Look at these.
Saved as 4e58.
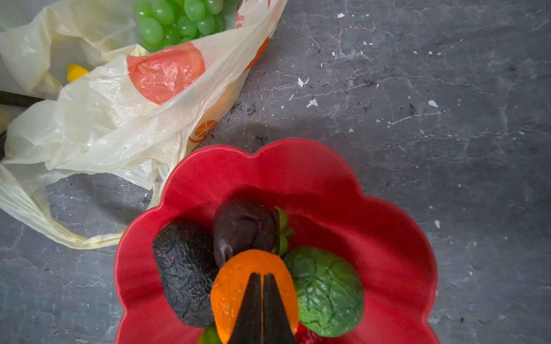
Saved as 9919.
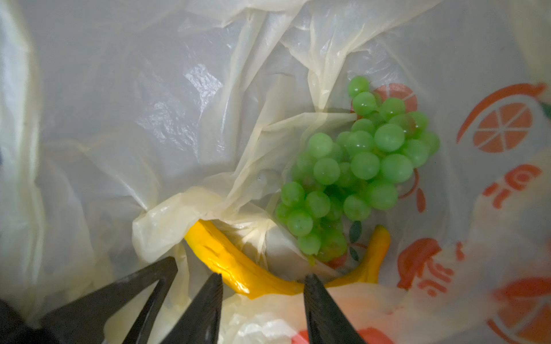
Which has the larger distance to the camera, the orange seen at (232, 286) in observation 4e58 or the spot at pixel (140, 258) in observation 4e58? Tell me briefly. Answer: My answer is the spot at pixel (140, 258) in observation 4e58.
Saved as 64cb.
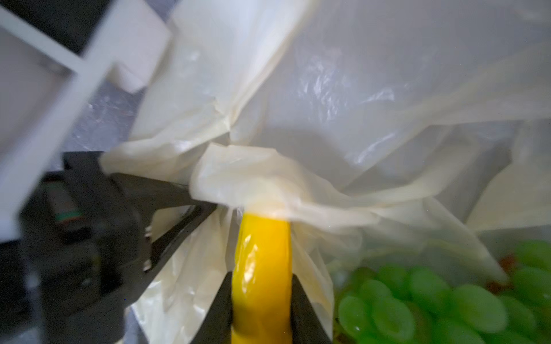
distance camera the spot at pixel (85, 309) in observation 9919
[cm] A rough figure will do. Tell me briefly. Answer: It's 11 centimetres away.
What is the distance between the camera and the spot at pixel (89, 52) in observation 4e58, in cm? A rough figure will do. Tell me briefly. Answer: Roughly 20 centimetres from the viewpoint.
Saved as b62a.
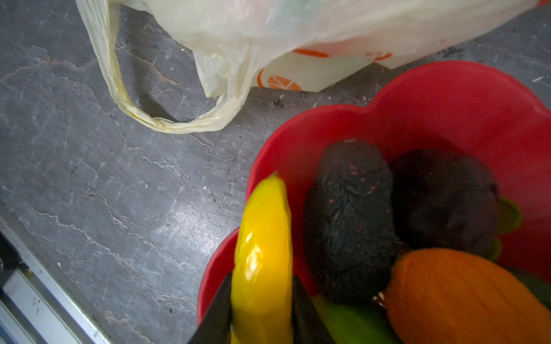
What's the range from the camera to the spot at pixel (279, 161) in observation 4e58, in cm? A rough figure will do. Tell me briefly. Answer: I'd estimate 16 centimetres.
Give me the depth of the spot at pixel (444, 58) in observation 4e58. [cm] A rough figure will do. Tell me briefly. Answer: Maybe 18 centimetres.
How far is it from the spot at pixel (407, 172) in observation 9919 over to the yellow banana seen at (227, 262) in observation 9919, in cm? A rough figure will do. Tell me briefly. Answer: Straight line: 14 centimetres.
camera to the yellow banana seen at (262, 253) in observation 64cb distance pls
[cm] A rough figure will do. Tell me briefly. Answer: It's 8 centimetres away.
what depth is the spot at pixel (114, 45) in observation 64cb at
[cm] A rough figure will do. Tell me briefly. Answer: Roughly 7 centimetres.
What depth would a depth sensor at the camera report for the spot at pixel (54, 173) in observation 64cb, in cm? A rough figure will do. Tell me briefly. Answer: Somewhere near 7 centimetres.
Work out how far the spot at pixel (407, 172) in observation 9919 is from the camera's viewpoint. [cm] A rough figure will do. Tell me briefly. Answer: Close to 13 centimetres.
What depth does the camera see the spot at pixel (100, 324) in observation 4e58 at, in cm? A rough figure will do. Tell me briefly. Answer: About 22 centimetres.
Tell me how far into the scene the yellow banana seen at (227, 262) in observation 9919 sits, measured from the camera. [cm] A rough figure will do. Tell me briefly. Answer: It's roughly 15 centimetres from the lens.
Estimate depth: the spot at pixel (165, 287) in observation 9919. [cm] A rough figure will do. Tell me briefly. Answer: Roughly 15 centimetres.
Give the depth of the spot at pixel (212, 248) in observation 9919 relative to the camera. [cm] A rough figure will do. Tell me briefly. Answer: The depth is 15 centimetres.
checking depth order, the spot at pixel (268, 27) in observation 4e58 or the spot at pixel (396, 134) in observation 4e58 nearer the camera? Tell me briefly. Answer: The spot at pixel (268, 27) in observation 4e58 sits closer.
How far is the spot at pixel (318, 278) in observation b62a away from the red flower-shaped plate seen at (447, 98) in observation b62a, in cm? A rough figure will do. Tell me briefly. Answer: I'd say 12 centimetres.
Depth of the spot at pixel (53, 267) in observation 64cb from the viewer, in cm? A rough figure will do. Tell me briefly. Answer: 6 centimetres, roughly.
